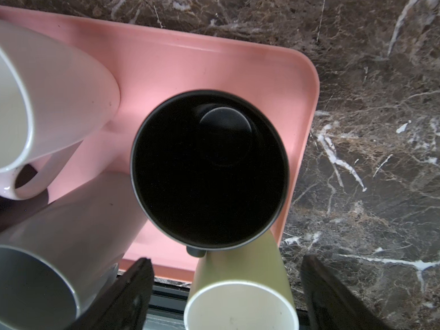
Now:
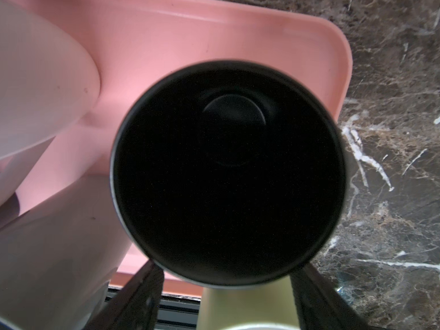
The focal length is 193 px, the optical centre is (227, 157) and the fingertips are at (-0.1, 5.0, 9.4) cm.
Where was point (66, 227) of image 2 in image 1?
[90, 210]
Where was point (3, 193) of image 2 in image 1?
[44, 182]
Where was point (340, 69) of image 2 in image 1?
[310, 88]
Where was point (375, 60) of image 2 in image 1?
[341, 80]
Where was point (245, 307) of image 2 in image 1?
[232, 270]
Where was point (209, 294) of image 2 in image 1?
[201, 263]
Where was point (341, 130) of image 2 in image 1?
[317, 137]
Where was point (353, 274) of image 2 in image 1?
[336, 268]
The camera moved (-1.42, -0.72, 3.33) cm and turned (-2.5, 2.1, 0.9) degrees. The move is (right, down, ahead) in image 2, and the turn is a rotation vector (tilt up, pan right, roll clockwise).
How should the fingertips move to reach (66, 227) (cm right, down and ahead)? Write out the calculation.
Match in image 1: (90, 210)
Lens distortion: small
Corrected for the turn = (90, 210) rotated by (2.5, -2.1, -0.9) degrees = (82, 205)
Disparity in y = 205 - 227 = -22 px
Pixels from centre = 205 - 157 = 48 px
Depth = (focal length * move down - pixels from centre * move ahead) / disparity = (193 * (-0.72) - 48 * 3.33) / (-22) = (-138.96 - 159.84) / (-22) = -298.8 / (-22) = 13.6 cm
Right of the camera: about -11.4 cm
Down from the camera: about 4.6 cm
Offset = (right, down, depth) - fingertips = (-11.4, 4.6, 13.6) - (-0.1, 5.0, 9.4) = (-11.3, -0.4, 4.2) cm
If I closed now, would that point be between the fingertips? no
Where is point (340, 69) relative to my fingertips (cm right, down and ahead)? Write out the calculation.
Match in image 1: (310, 88)
Lens distortion: small
Corrected for the turn = (310, 88) rotated by (2.5, -2.1, -0.9) degrees = (302, 78)
Disparity in x = 302 - 340 = -38 px
Pixels from centre = 302 - 227 = 75 px
Depth = (focal length * move right - pixels from centre * move ahead) / disparity = (193 * (-1.42) - 75 * 3.33) / (-38) = (-274.06 - 249.75) / (-38) = -523.81 / (-38) = 13.8 cm
Right of the camera: about 8.1 cm
Down from the camera: about -5.9 cm
Offset = (right, down, depth) - fingertips = (8.1, -5.9, 13.8) - (-0.1, 5.0, 9.4) = (8.2, -10.9, 4.4) cm
If I closed now, would that point be between the fingertips? no
